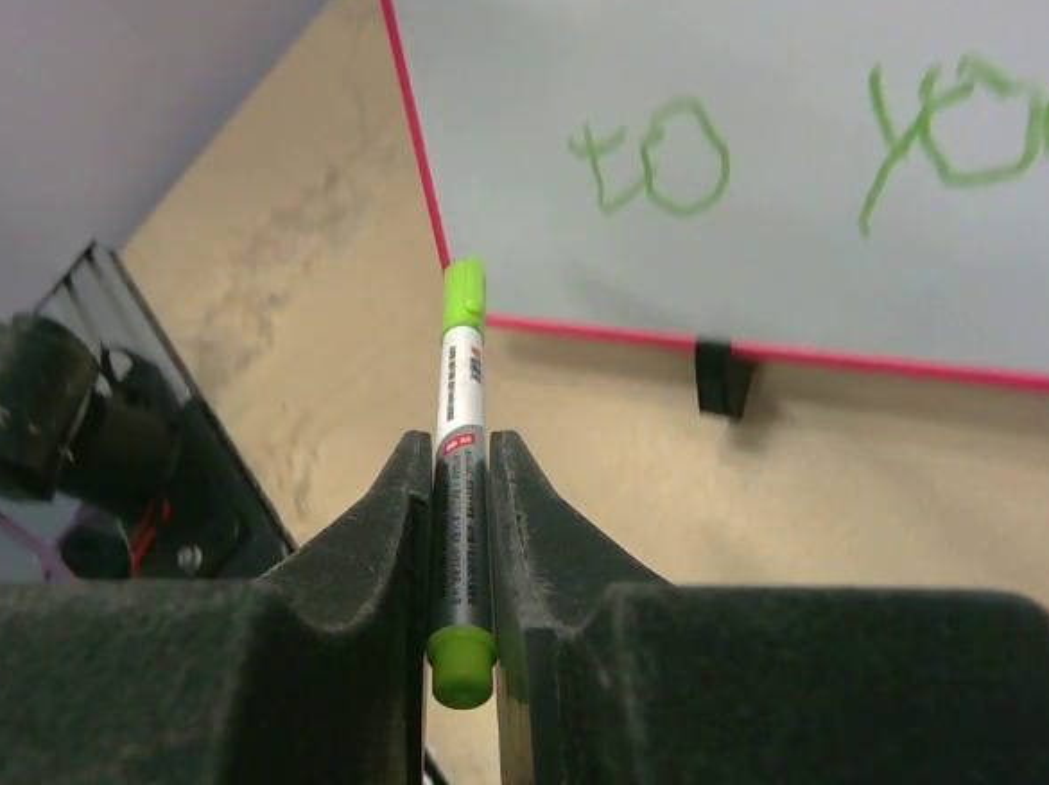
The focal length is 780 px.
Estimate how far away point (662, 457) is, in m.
0.33
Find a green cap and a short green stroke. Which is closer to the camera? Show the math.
Green cap: pixel (459, 649), depth ≈ 10.1 cm
Short green stroke: pixel (978, 76), depth ≈ 21.4 cm
Depths: 10.1 < 21.4
Closer: green cap
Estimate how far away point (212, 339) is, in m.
0.54
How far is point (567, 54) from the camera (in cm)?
28.4
